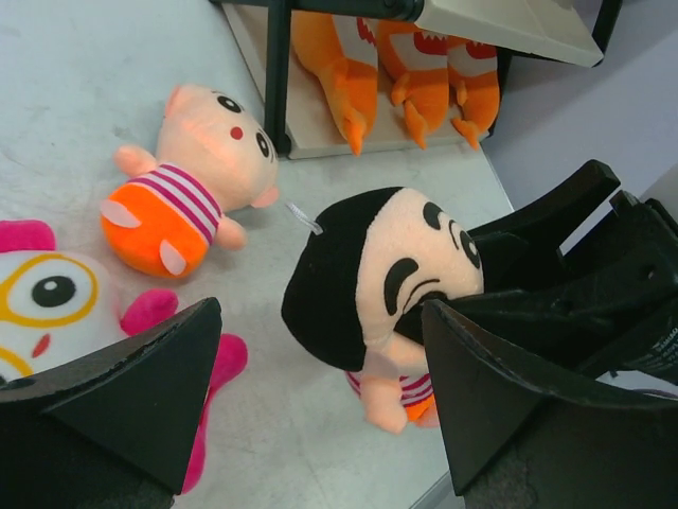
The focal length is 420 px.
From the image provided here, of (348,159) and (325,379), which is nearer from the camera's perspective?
(325,379)

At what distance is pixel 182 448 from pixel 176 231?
0.224 metres

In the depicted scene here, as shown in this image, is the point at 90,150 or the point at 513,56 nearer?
the point at 90,150

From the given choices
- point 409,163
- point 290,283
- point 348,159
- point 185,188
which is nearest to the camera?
point 290,283

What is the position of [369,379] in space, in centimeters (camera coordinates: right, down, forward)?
(1.8, 6.7, 23.4)

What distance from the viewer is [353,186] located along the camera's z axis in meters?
0.537

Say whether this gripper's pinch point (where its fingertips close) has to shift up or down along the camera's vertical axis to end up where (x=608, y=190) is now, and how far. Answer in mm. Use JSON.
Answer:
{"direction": "up", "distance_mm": 52}

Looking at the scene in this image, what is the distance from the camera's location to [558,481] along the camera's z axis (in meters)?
0.062

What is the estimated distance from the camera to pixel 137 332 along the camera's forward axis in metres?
0.273

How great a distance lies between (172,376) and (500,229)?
190 millimetres

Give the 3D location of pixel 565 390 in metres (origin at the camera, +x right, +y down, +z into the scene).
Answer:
(0.039, 0.022, 0.070)

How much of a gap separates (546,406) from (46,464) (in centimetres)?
7.6

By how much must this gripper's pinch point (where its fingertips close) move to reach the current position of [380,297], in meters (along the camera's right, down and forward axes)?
(0.025, 0.000, 0.036)

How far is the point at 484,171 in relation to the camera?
752 mm

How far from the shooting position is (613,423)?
0.047 meters

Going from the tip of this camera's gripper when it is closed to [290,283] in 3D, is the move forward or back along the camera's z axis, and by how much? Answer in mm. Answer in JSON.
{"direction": "forward", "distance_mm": 69}

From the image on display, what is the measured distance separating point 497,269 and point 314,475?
257 mm

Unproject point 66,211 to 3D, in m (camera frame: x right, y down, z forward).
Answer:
(-0.218, -0.038, 0.332)

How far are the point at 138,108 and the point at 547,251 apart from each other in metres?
0.381

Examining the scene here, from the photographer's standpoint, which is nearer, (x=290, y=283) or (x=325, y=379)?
(x=290, y=283)

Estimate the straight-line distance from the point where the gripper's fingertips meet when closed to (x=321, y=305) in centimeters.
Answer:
5.5

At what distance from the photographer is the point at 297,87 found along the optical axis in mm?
500

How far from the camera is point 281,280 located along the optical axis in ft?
1.400

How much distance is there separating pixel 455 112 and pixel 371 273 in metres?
0.611

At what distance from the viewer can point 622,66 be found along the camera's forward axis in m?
0.645

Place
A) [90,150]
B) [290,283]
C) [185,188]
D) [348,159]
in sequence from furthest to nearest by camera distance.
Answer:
[348,159] → [90,150] → [185,188] → [290,283]

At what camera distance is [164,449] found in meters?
0.101
